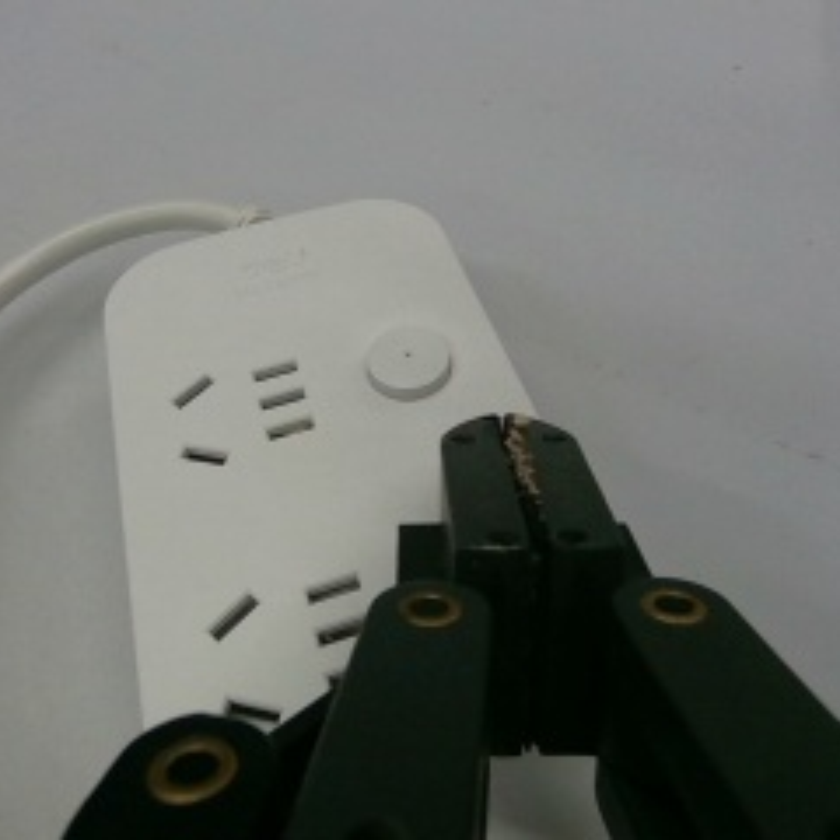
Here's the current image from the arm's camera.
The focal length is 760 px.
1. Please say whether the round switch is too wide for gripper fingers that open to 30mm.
no
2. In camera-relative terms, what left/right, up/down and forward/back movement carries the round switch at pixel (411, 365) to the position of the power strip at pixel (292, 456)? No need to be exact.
19mm left / 15mm down / 7mm back
